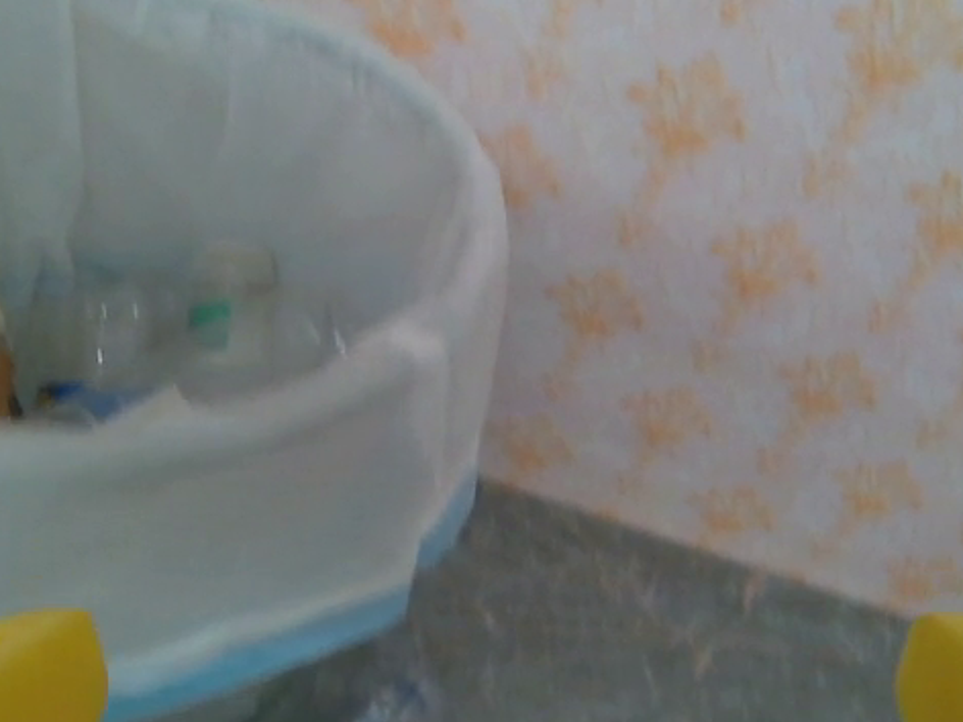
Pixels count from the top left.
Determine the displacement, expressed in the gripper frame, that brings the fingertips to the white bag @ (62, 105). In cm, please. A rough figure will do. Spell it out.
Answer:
left: nineteen centimetres / up: two centimetres / forward: twenty-nine centimetres
